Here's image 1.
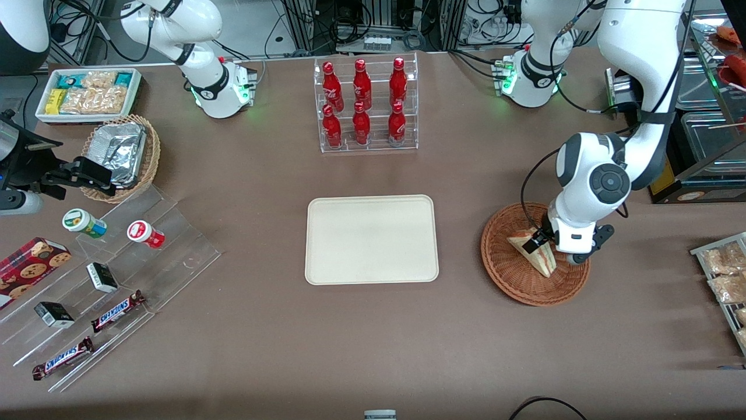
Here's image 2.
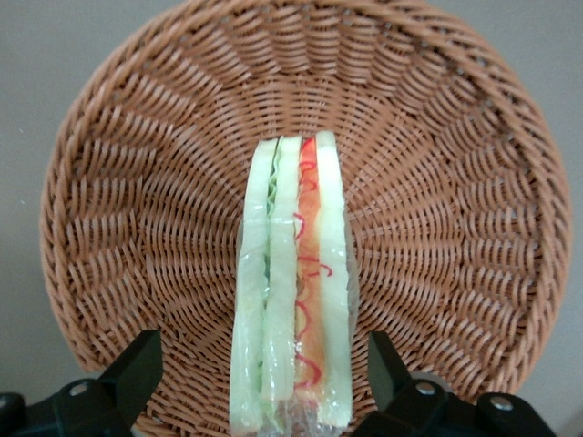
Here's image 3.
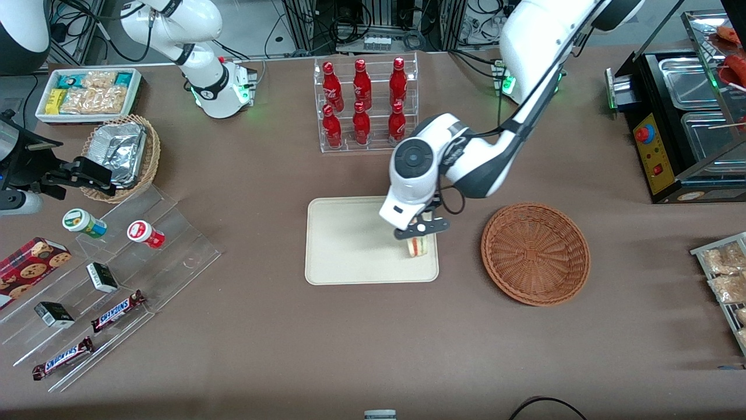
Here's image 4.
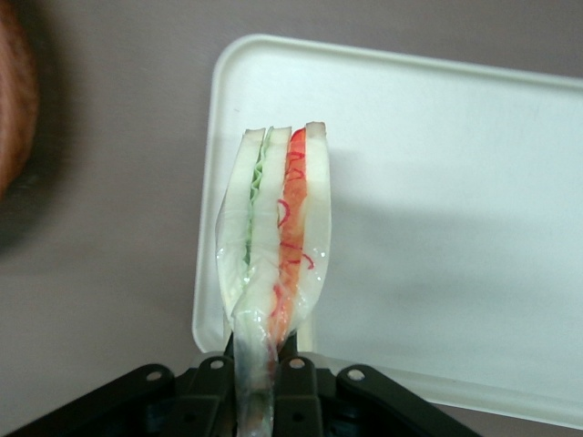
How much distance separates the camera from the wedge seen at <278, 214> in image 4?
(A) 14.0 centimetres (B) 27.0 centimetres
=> A
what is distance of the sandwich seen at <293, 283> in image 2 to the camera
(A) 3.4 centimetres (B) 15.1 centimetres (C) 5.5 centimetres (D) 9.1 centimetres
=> B
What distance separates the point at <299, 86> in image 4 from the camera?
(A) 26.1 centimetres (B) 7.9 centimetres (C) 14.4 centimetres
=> A
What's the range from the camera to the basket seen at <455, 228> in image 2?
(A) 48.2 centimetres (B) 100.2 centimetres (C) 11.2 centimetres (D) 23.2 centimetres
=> D
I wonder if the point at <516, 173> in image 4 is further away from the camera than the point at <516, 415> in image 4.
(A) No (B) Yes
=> A
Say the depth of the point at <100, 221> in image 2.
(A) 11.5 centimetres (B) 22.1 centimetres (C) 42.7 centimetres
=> B
